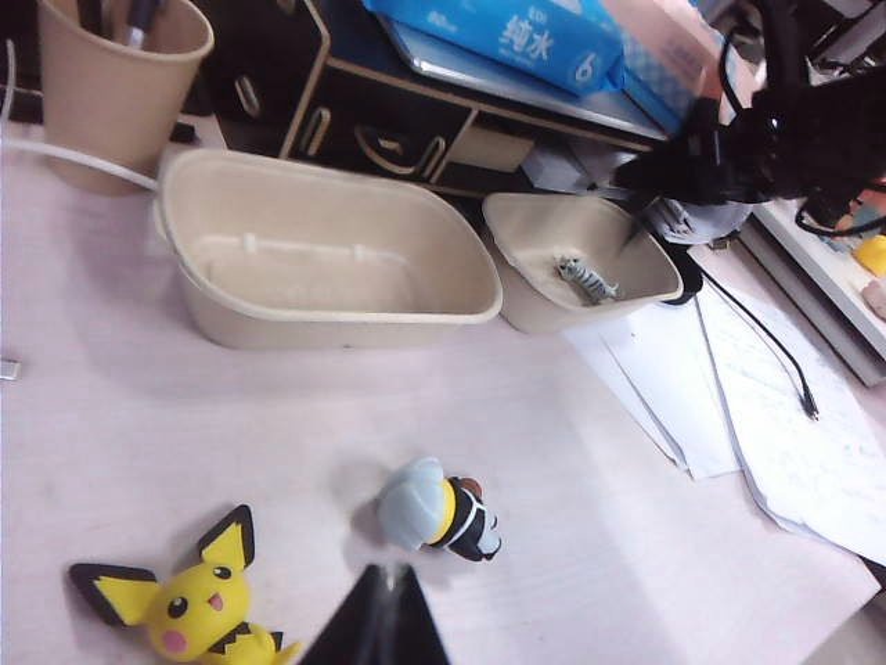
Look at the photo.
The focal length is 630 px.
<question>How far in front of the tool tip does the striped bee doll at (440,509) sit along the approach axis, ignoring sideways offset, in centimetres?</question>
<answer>13.6 cm.</answer>
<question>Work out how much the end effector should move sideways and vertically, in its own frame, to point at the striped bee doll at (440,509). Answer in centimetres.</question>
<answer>Right: 0.2 cm and down: 11.8 cm.</answer>
